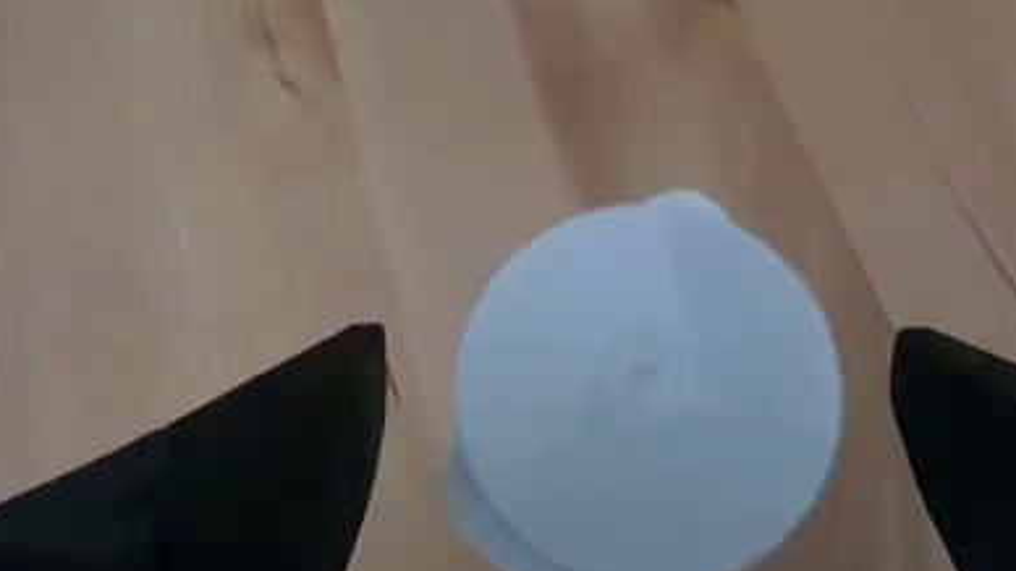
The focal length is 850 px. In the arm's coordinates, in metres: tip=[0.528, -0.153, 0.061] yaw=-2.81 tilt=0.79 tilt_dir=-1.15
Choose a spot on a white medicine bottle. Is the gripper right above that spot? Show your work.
White medicine bottle: at (650, 412)
Where the gripper would land: (657, 373)
Offset right in the image: about 0.000 m
Offset up in the image: about -0.010 m
Image right, in the arm's axes = (cos(yaw), sin(yaw)) = (cos(-2.81), sin(-2.81)) = (-0.946, -0.326)
Image up, in the arm's axes = (-sin(yaw), cos(yaw)) = (0.326, -0.946)
Move = offset right * image right + offset up * image up = 0.000 * (-0.946, -0.326) + (-0.010) * (0.326, -0.946) = (-0.003, 0.009) m
Goal = tip + move = (0.528, -0.153) + (-0.003, 0.009) = (0.525, -0.144) m
Length of the move = sqrt((-0.003)^2 + 0.009^2) = 0.009 m
Lined up (within 0.02 m)? 0.009 < 0.02, so yes
